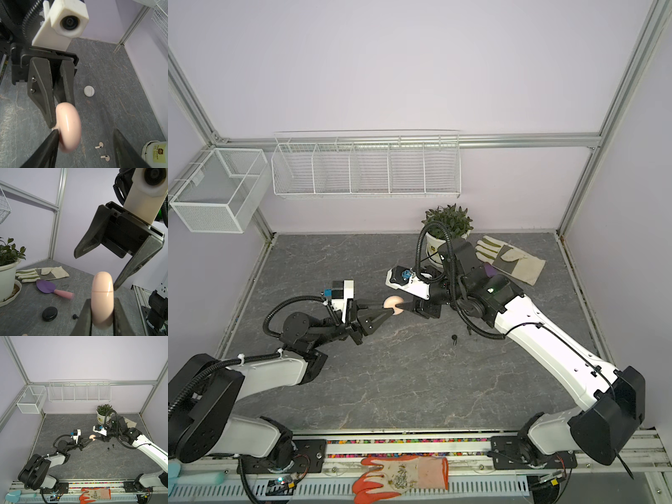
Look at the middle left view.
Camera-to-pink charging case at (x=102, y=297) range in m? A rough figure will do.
about 0.08 metres
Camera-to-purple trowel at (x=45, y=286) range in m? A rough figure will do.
about 0.50 metres
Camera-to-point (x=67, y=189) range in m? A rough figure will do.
about 0.76 metres
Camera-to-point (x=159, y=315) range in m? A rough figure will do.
about 0.34 metres
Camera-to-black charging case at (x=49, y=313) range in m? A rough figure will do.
about 0.36 metres
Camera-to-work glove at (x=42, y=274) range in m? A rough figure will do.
about 0.59 metres
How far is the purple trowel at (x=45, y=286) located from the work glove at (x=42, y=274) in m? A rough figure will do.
about 0.11 metres
